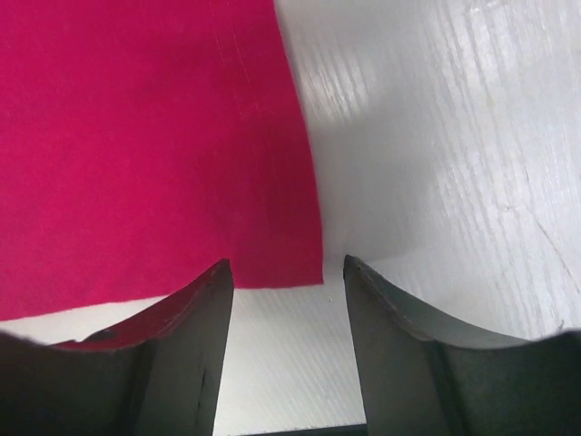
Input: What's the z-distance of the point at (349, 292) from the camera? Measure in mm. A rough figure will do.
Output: approximately 140 mm
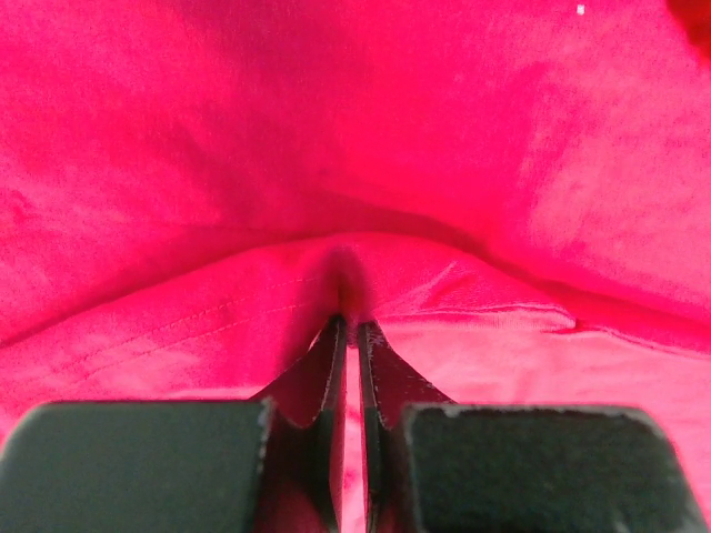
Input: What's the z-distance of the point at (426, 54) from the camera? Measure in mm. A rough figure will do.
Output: approximately 110 mm
